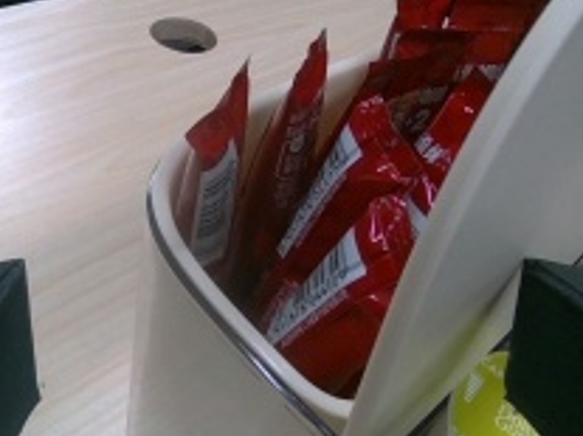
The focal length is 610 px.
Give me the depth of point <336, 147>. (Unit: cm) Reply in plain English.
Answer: Looking through the camera, point <336, 147> is about 13.9 centimeters away.
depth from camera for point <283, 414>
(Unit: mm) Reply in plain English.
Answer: Relative to the camera, point <283, 414> sits at a depth of 107 millimeters.
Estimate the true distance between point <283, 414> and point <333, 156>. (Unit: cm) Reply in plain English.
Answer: Going straight from point <283, 414> to point <333, 156> covers 5.9 centimeters.
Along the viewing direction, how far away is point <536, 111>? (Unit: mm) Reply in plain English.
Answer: From where the picture was taken, point <536, 111> is about 62 millimeters away.
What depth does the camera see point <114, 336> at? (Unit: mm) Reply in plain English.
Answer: The camera sees point <114, 336> at a depth of 254 millimeters.
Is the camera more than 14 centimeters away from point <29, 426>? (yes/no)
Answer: Yes.
